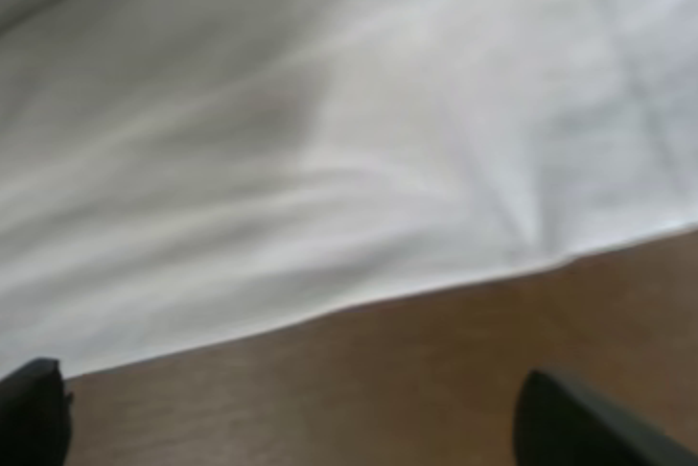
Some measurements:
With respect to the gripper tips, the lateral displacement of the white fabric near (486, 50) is 4.6 centimeters to the right.
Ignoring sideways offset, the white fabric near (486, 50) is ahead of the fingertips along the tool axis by 7.5 centimeters.
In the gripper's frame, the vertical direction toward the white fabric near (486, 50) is up.
